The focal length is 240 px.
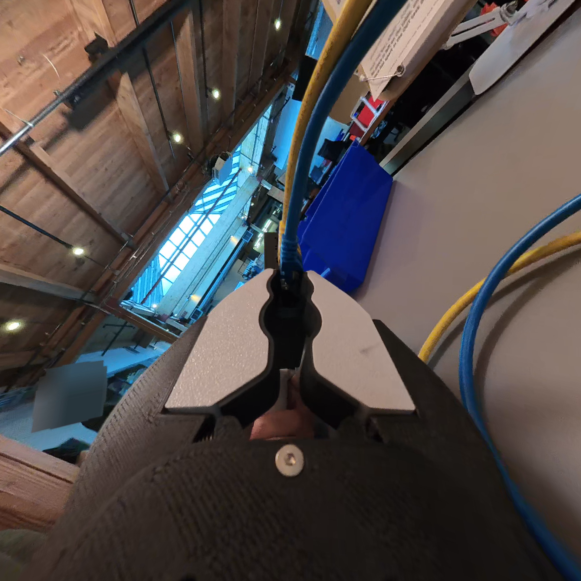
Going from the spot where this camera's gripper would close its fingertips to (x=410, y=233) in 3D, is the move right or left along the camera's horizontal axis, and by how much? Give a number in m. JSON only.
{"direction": "right", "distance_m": 0.140}

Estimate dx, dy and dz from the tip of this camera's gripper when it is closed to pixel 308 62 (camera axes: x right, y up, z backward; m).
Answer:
(0.113, 1.402, -1.362)

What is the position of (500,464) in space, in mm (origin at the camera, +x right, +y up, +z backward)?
(84, -70, -98)

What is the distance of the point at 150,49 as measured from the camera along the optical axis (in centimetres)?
310.5

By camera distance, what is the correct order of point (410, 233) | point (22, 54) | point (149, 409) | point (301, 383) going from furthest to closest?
point (22, 54) → point (410, 233) → point (301, 383) → point (149, 409)

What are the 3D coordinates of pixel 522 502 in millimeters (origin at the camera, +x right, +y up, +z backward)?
(84, -77, -88)

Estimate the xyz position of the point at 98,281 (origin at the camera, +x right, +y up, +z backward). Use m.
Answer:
(-3.671, 0.165, -4.668)

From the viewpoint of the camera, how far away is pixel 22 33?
1992mm

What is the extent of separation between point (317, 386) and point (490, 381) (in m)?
0.107

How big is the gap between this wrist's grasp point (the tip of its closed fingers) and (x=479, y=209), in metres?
0.174

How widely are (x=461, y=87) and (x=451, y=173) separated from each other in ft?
0.865

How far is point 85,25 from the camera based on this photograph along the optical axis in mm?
2300

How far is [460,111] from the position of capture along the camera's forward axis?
357mm

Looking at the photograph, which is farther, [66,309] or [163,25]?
[66,309]

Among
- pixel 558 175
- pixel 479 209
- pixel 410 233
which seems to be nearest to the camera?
pixel 558 175

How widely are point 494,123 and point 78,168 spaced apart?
4345mm

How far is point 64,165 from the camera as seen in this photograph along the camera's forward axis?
2.947m

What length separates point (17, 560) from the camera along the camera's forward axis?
23.3 centimetres

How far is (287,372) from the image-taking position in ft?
0.733

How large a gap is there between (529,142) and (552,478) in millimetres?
232

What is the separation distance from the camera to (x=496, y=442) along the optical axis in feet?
0.349

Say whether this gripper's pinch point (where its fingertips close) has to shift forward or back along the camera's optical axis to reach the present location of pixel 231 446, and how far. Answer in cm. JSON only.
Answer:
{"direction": "back", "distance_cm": 9.2}

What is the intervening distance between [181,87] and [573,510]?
5.459m

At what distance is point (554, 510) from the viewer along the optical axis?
82 millimetres

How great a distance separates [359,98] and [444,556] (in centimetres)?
215.8

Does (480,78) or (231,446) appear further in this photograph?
(480,78)

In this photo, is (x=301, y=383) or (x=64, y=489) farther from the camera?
(x=64, y=489)
